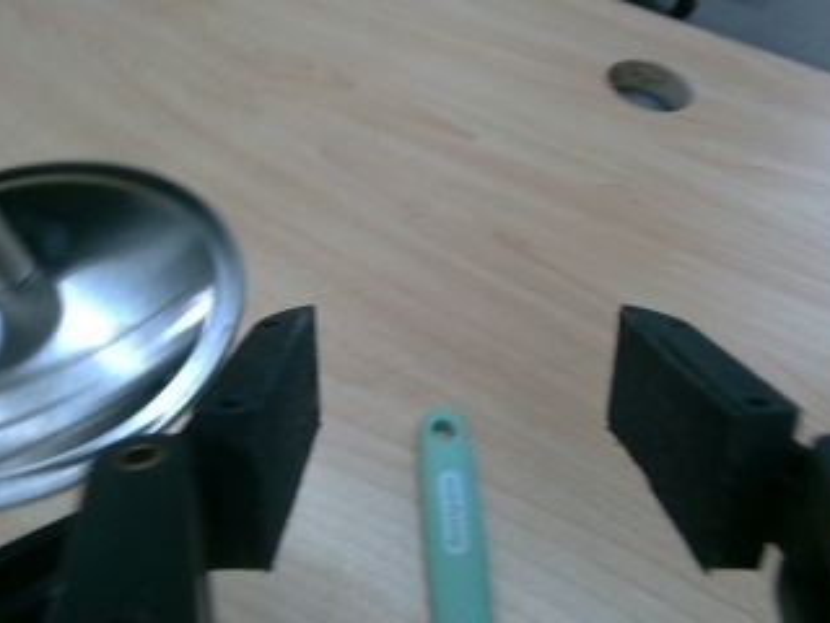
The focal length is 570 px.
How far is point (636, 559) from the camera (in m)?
0.17
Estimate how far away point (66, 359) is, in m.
0.19
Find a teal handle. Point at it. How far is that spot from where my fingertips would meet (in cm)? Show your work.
Where the fingertips would meet: pixel (463, 344), depth ≈ 11.2 cm
Teal handle: pixel (455, 561), depth ≈ 16.0 cm
Forward = object depth - fingertip depth = 16.0 - 11.2 = 4.8 cm
Right of the fingertips ≈ 0.1 cm
Down from the fingertips ≈ 6.5 cm
Straight-line distance = sqrt(forward^2 + right^2 + down^2) = sqrt(4.8^2 + 0.1^2 + 6.5^2) = 8.1 cm
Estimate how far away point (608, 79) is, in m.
0.32
